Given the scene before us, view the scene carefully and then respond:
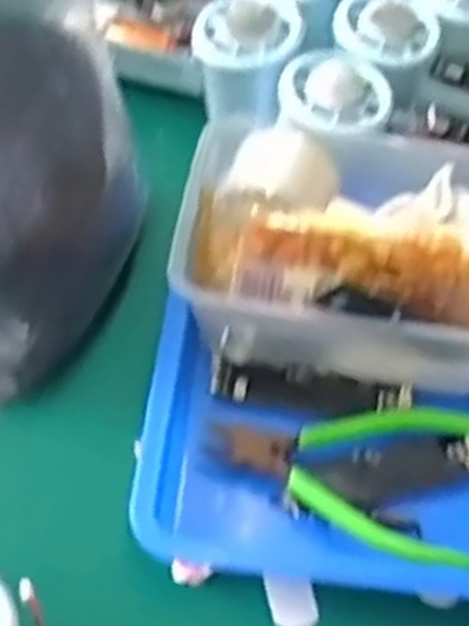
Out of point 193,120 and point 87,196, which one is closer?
point 87,196

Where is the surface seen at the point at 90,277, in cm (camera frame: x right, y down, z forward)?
(-6.2, -1.5, 42.5)

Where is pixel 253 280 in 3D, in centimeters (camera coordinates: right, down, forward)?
(0.8, -1.3, 42.6)

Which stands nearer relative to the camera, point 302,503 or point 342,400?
point 302,503

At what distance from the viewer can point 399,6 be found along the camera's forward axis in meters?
0.55

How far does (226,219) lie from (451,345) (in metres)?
0.11

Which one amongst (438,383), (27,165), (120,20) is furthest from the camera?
(120,20)

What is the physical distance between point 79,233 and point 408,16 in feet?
0.80

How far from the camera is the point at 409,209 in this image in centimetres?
46.6

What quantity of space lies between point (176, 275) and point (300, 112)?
0.12 meters

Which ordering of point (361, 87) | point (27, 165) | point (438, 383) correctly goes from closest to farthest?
point (27, 165) → point (438, 383) → point (361, 87)

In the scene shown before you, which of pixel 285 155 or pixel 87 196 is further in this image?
pixel 285 155

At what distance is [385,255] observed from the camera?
416 mm

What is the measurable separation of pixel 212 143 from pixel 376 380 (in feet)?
0.45

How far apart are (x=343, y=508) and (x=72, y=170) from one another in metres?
0.18

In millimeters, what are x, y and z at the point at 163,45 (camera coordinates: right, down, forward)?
(-40, -148, 562)

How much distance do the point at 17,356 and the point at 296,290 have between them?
0.13 m

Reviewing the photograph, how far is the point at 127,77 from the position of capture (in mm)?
573

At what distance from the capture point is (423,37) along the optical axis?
1.759ft

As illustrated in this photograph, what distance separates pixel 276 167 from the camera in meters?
0.46

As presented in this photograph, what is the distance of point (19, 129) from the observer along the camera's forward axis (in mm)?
396

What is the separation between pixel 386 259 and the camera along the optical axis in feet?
1.37

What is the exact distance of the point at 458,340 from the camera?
409 millimetres
